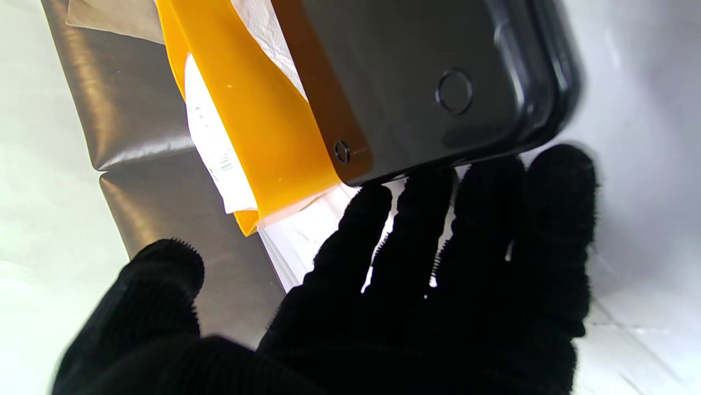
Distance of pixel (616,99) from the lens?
7.2 cm.

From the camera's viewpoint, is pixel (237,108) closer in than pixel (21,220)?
Yes.

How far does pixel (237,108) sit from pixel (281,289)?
41.4 cm.

